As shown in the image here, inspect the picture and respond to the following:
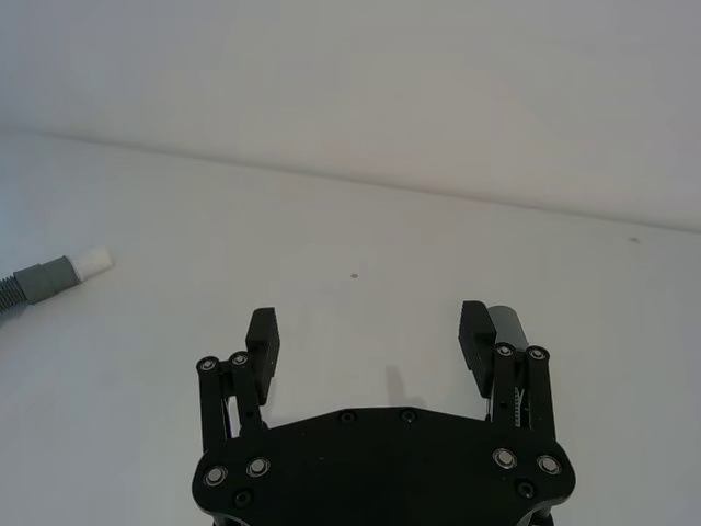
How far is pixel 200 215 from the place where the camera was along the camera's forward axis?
0.424 metres

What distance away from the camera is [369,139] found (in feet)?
1.446

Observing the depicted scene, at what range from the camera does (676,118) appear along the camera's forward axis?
339 millimetres

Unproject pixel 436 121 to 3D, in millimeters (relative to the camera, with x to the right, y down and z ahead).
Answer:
(79, -133, 404)

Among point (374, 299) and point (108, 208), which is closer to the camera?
point (374, 299)

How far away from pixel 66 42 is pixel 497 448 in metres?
0.608

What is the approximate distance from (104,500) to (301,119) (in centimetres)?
36.7

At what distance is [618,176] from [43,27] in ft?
2.066

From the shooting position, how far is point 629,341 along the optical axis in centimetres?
29.3

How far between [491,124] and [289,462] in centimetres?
36.2

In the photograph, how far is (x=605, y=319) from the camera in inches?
12.11

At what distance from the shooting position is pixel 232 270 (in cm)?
35.9

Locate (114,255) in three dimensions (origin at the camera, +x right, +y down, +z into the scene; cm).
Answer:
(-20.9, -0.6, 37.5)

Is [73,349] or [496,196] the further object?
[496,196]

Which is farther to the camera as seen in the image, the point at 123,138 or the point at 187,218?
the point at 123,138

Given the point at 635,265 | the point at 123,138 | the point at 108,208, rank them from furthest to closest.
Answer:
the point at 123,138
the point at 108,208
the point at 635,265

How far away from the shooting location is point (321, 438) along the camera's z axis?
0.110 metres

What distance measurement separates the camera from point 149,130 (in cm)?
53.3

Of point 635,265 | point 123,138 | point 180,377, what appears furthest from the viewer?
point 123,138

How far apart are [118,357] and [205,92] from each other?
0.313m

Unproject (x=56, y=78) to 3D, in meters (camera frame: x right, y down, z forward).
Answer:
(-0.366, -0.228, 0.527)

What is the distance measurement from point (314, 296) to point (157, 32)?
0.340 meters

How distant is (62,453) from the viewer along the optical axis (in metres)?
0.237
